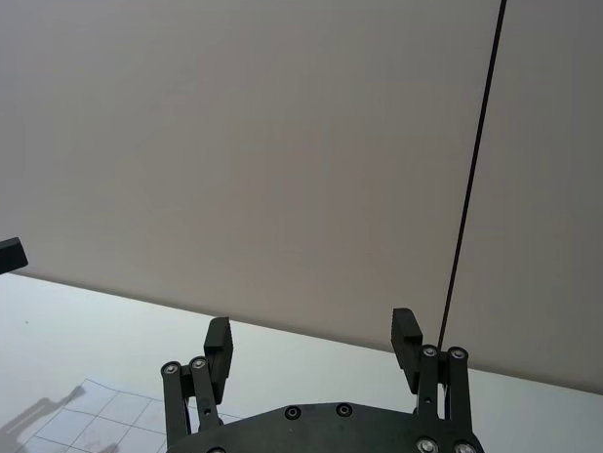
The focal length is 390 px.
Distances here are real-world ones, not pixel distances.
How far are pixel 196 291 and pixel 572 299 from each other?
1.525ft

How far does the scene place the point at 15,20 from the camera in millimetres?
493

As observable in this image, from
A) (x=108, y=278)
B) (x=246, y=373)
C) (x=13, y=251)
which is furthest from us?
(x=108, y=278)

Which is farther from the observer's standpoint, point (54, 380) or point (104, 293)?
point (104, 293)

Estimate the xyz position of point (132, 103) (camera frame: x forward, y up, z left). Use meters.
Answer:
(0.488, 0.157, 0.216)

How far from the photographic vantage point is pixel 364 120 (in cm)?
42.3

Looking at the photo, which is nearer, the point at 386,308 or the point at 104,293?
the point at 386,308

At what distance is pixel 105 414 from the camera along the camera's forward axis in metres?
0.374

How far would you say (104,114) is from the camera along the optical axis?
502 mm

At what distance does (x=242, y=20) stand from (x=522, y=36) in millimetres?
291

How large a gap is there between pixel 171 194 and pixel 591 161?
0.484 metres

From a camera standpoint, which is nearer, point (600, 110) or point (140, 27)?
point (600, 110)

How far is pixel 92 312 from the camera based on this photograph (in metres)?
0.508

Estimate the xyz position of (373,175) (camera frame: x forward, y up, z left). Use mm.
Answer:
(437, 59, -82)

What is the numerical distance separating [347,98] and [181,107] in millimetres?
205

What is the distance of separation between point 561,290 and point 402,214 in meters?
0.193

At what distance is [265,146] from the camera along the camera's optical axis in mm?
459

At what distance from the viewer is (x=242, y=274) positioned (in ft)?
1.689

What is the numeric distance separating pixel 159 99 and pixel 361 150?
25.9cm

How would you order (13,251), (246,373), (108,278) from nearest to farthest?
1. (13,251)
2. (246,373)
3. (108,278)

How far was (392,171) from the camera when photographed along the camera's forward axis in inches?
16.97

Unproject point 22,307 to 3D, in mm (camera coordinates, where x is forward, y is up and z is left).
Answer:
(513, -108, 374)

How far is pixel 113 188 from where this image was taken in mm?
530
